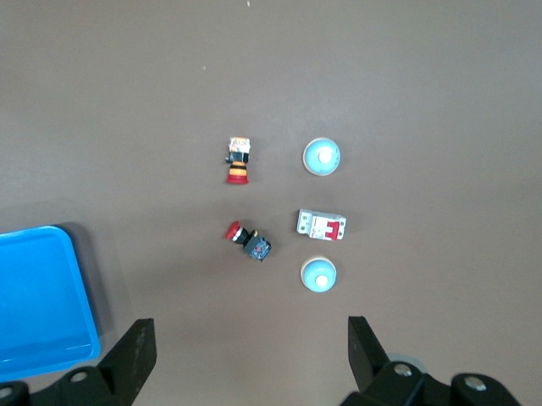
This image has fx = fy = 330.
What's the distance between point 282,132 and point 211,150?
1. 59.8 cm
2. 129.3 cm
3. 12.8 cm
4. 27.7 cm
3

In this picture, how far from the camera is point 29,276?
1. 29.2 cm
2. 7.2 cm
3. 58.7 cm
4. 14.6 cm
3

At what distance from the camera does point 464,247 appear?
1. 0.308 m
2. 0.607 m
2

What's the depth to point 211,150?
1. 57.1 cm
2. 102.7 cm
1

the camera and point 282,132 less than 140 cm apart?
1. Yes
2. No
1

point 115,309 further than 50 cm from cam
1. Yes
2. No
1

